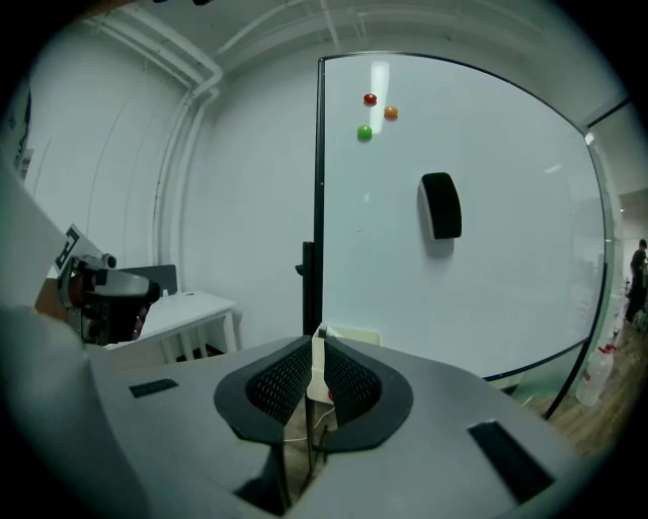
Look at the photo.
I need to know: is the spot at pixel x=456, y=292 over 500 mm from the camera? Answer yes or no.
no
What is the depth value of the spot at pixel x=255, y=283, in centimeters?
99 cm
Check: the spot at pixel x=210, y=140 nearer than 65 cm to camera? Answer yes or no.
no
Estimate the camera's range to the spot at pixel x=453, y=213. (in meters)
0.20 m
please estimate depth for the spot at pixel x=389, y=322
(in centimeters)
27 cm
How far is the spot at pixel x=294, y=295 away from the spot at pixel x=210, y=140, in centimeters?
164 cm
